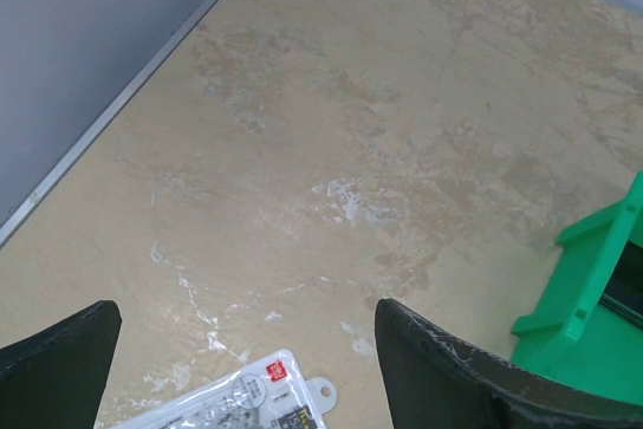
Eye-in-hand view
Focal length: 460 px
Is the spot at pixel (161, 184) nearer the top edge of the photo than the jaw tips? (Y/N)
Y.

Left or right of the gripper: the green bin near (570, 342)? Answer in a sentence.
The green bin near (570, 342) is positioned to the gripper's right.

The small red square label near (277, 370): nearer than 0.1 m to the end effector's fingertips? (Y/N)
N

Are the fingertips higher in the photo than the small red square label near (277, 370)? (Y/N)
Y.

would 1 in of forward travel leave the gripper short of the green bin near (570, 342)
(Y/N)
Y

